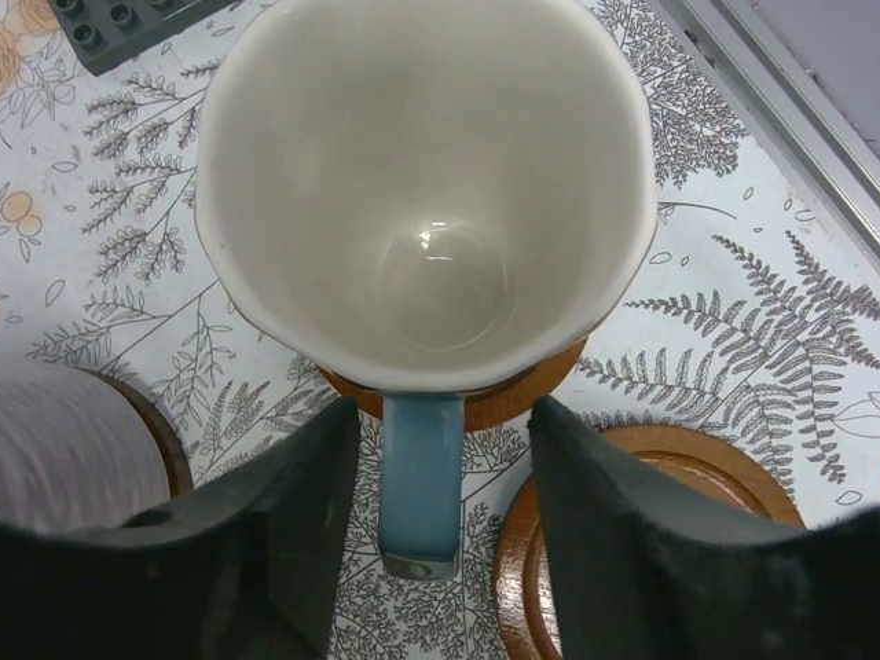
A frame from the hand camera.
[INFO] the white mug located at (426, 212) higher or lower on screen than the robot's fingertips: higher
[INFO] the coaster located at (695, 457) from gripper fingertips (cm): 10.6
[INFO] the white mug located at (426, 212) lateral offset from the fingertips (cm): left 0.5
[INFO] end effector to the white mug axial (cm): 6.1
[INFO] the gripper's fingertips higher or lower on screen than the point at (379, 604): higher
